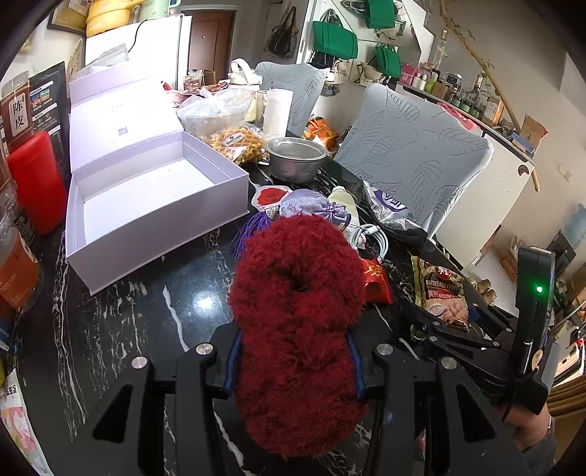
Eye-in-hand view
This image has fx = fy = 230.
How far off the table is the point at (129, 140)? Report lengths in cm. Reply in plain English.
Measured up from the table, the point at (129, 140) is at 6.8 cm.

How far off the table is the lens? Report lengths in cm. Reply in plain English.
The lens's height over the table is 18.4 cm.

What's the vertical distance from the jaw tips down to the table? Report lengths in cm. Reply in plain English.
The tool tip's height over the table is 6.7 cm.

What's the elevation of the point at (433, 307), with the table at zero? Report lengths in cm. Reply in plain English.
Measured up from the table, the point at (433, 307) is at 3.4 cm.

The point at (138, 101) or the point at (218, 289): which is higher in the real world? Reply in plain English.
The one that's higher is the point at (138, 101).

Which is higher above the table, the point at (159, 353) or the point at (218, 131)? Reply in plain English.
Of the point at (159, 353) and the point at (218, 131), the point at (218, 131) is higher.

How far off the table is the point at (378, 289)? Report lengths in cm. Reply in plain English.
Measured up from the table, the point at (378, 289) is at 2.2 cm.

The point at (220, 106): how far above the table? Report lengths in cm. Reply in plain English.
Measured up from the table, the point at (220, 106) is at 9.7 cm.

